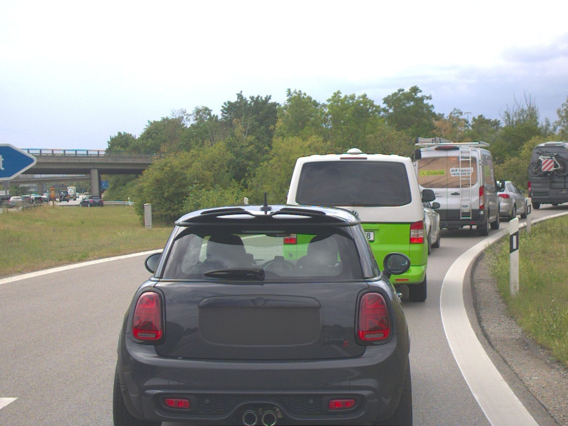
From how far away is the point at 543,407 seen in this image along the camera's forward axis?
8.56 meters

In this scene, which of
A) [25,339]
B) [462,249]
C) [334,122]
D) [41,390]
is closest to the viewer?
[41,390]

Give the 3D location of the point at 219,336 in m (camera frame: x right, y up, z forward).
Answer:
(-0.35, -0.66, 6.55)

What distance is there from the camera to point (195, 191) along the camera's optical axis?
65.3 meters

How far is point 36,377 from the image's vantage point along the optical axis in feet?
32.4

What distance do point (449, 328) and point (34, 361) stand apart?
4.65 metres

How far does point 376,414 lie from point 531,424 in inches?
68.5

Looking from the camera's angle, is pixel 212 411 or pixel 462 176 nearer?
pixel 212 411

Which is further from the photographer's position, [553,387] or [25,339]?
[25,339]

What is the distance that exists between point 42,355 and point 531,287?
8473mm

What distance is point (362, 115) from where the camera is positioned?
76299 millimetres

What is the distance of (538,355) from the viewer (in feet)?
38.4

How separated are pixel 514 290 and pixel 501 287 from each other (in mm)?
1512

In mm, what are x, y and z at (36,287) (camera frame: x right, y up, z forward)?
(-3707, -1105, 18284)

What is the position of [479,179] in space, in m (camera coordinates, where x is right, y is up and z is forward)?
(5.21, 0.88, 32.33)

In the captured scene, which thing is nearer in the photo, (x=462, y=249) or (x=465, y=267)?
(x=465, y=267)

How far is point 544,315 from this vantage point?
13706mm

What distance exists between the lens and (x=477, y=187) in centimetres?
3237

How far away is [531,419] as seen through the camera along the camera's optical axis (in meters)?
8.06

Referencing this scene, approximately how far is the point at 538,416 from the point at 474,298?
27.7 feet

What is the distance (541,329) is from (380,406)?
6576 mm

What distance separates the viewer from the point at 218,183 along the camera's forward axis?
220ft

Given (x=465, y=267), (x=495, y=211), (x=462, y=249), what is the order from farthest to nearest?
1. (x=495, y=211)
2. (x=462, y=249)
3. (x=465, y=267)
